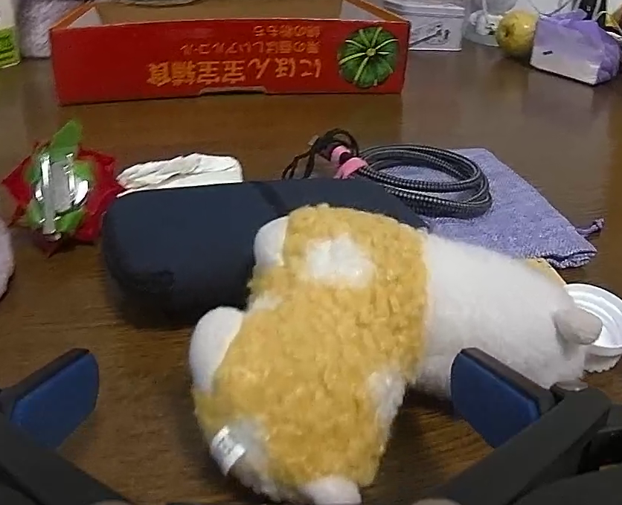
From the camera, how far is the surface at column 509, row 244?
Depth: 27.4 centimetres.
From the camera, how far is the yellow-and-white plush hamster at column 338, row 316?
Depth: 15.0 centimetres.
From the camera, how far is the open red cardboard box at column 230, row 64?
Depth: 46.9 centimetres.
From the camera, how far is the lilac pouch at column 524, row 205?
Depth: 31.2 centimetres.
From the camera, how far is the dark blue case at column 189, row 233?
Depth: 21.2 centimetres.
